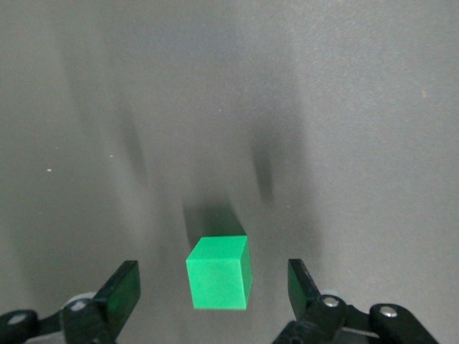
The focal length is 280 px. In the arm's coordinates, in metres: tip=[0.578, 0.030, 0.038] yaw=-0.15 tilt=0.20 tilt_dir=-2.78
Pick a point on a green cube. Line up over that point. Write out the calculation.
Green cube: at (219, 272)
Spot straight below the gripper: (217, 273)
Gap right in the image ≈ 0.001 m
Gap up in the image ≈ 0.000 m
Image right, in the arm's axes = (cos(yaw), sin(yaw)) = (cos(-0.15), sin(-0.15)) = (0.989, -0.149)
Image up, in the arm's axes = (-sin(yaw), cos(yaw)) = (0.149, 0.989)
Move = gap right × image right + gap up × image up = 0.001 × (0.989, -0.149) + 0.000 × (0.149, 0.989) = (0.001, 0.000) m
New position = tip + move = (0.578, 0.030) + (0.001, 0.000) = (0.579, 0.030) m
Distance to move = √(0.001² + 0.000²) = 0.001 m
Lined up to begin with (within 0.02 m)? 0.001 < 0.02, so yes
